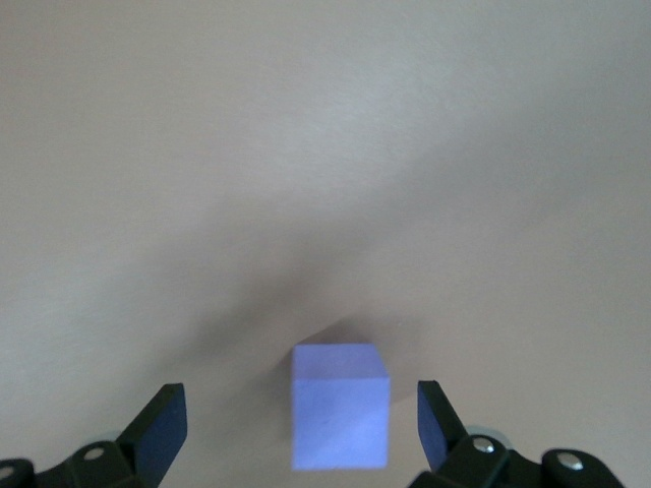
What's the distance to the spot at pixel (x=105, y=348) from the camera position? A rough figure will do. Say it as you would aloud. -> two hundred eighty-eight millimetres
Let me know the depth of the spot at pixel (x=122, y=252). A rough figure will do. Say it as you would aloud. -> two hundred eighty millimetres
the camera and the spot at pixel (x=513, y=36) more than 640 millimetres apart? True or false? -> false
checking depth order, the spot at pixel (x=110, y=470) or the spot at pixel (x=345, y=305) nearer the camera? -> the spot at pixel (x=110, y=470)
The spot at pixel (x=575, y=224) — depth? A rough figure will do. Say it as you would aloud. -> two hundred ninety-eight millimetres
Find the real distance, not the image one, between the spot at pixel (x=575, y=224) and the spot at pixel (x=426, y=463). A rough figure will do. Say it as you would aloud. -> two hundred twenty-three millimetres
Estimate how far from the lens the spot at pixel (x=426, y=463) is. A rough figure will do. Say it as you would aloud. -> three hundred nineteen millimetres
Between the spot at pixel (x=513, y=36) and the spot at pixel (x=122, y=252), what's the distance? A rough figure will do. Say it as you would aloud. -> three hundred seventeen millimetres
